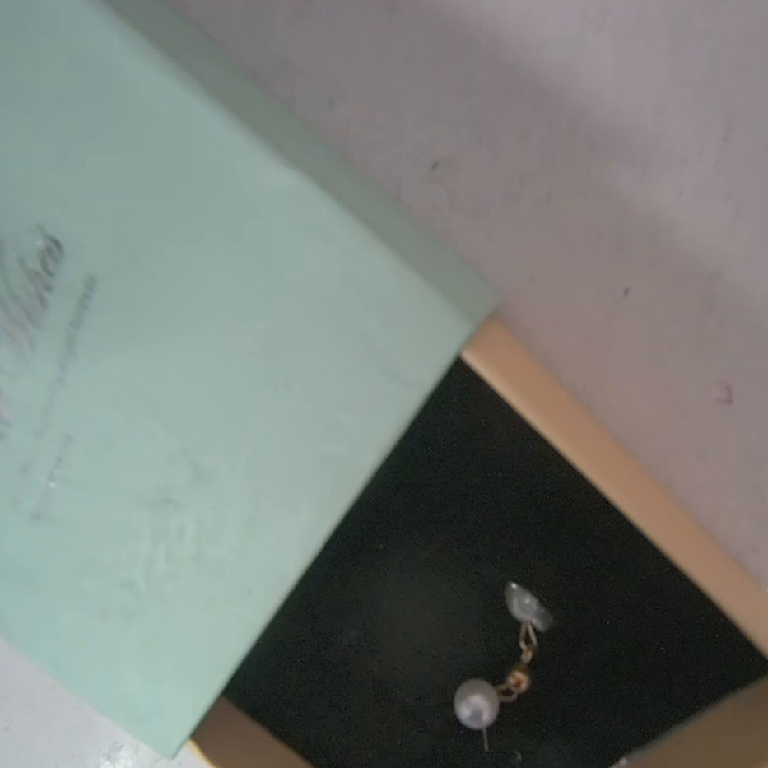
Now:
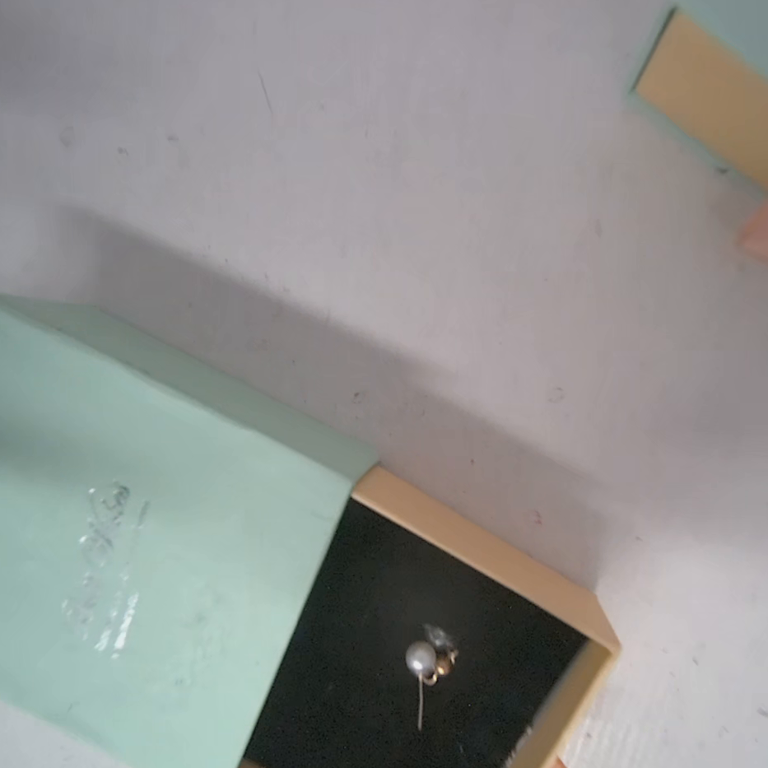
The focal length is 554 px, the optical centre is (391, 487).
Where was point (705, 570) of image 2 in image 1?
out of view
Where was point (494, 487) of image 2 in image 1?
[686, 349]
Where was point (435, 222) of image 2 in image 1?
out of view
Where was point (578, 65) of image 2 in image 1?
out of view
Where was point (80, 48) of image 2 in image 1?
out of view
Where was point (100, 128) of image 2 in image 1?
out of view
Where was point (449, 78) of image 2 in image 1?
out of view
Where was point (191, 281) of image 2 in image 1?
out of view
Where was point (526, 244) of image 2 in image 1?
out of view
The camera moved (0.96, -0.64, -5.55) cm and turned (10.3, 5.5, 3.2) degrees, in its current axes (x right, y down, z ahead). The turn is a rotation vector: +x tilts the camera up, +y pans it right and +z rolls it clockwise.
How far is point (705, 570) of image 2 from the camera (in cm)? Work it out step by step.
In image 1: out of view, so can't triangulate
Depth by eye ≈ 15.2 cm
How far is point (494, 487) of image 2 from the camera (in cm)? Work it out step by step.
In image 1: (686, 349)
Lens distortion: small, but non-square pixels can throw off triangulation
Depth by eye ≈ 15.1 cm
